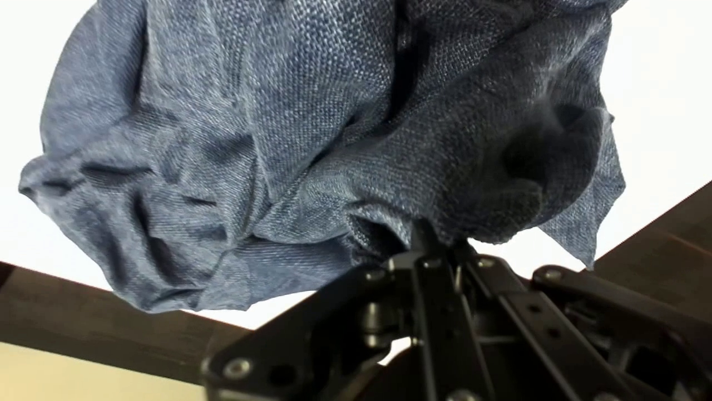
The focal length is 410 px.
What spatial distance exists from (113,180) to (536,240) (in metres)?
0.528

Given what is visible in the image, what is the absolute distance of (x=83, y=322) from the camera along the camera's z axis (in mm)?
1990

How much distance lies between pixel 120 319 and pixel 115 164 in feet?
6.041

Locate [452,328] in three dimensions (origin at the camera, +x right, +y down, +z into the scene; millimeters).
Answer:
(21, 28, 91)

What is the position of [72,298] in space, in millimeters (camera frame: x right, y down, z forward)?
(-1308, 441, 1865)

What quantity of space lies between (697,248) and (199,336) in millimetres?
2308

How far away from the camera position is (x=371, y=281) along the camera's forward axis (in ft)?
0.381

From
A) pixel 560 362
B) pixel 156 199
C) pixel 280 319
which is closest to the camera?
pixel 560 362

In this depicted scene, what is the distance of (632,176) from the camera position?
45.5cm

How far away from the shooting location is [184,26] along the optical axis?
1.087ft

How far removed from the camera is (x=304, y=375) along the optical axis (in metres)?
0.086

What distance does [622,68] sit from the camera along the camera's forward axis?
1.221 feet

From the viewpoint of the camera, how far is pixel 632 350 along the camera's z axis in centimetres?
10.2

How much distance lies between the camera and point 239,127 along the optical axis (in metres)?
0.412

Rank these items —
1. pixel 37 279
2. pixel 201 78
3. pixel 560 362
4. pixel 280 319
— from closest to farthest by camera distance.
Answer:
pixel 560 362
pixel 280 319
pixel 201 78
pixel 37 279

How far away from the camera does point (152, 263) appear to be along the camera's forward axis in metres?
0.526

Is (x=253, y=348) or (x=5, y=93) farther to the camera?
(x=5, y=93)

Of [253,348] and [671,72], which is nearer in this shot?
[253,348]

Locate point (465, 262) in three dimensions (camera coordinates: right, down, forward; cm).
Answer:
(3.4, 1.9, 13.2)

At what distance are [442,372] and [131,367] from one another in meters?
2.592

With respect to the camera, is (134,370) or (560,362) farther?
(134,370)

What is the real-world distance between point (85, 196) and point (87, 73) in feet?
0.521

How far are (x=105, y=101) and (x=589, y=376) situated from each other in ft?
1.501
